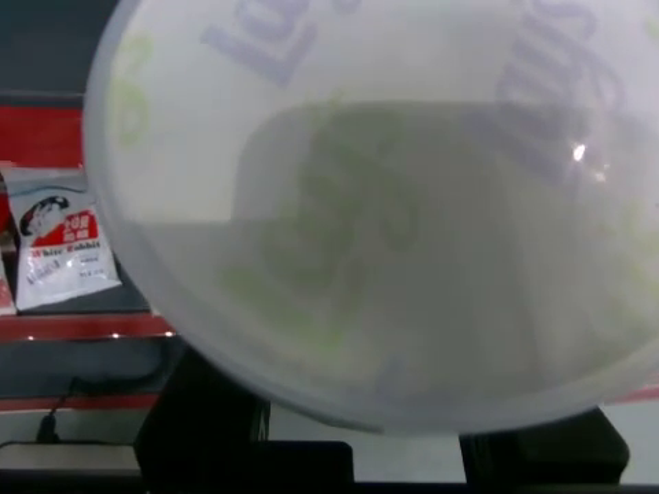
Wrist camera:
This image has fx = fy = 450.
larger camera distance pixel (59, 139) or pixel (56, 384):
pixel (56, 384)
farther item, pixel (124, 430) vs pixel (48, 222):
pixel (124, 430)
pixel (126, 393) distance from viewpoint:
96.2 cm
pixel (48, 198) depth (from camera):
63.2 cm
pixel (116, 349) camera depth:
98.3 cm
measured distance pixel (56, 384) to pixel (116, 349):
13.6 cm
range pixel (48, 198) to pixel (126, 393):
51.4 cm
